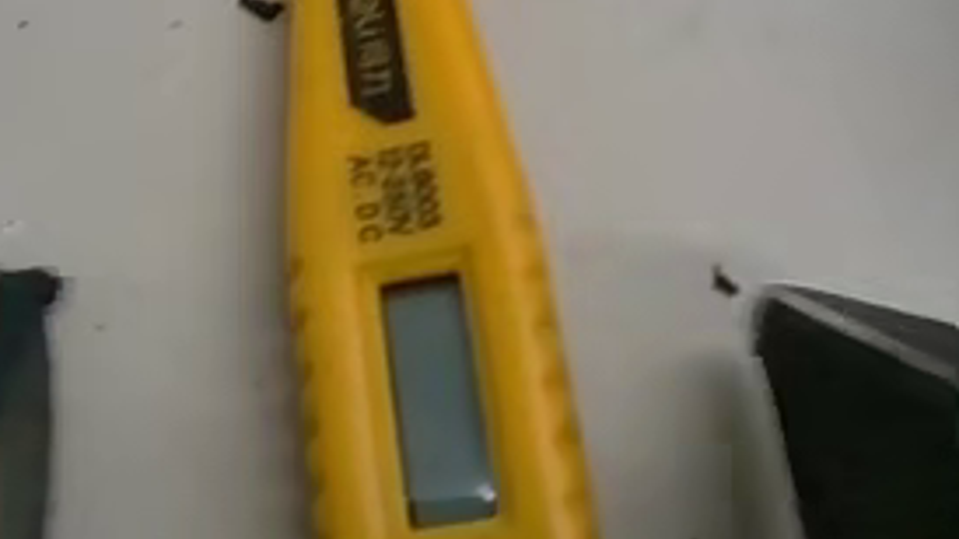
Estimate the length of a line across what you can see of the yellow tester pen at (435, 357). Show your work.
Real span ~ 1.8 cm
Edge pixels: (304, 374), (561, 342)
Apparent span = sqrt((561 - 304)**2 + (374 - 342)**2) = 259 px
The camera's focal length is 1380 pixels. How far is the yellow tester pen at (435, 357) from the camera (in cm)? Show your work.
Depth = focal length * real span / apparent span = 1380 * 1.8 / 259 = 9.6 cm
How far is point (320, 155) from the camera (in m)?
0.102
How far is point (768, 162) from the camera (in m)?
0.117
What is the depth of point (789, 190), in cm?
11.6
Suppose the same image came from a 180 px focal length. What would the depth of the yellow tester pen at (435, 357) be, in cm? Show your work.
Depth = focal length * real span / apparent span = 180 * 1.8 / 259 = 1.3 cm
